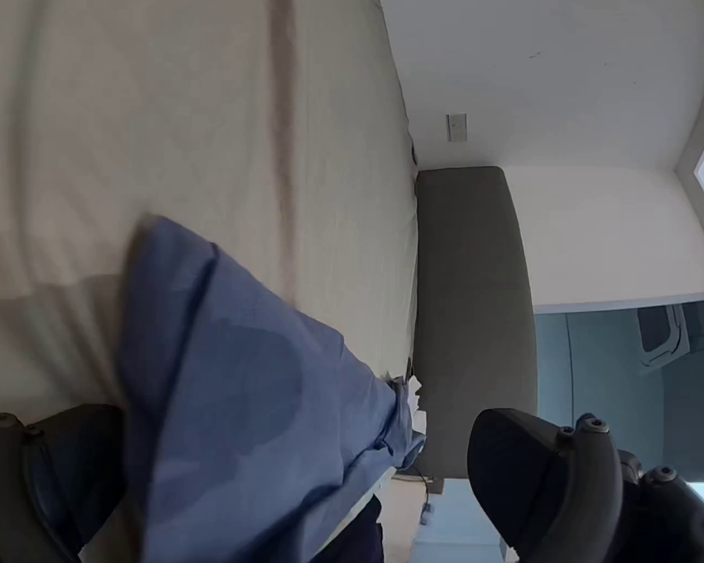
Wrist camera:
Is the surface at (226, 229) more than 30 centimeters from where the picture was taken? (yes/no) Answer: no
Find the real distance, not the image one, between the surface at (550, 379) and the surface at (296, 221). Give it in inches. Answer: approx. 163.3 inches
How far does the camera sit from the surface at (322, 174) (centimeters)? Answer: approx. 32.2 centimeters
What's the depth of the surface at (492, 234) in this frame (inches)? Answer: approx. 53.4 inches
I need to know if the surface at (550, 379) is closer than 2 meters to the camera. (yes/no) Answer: no
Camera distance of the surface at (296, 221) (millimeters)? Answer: approx. 260 millimeters
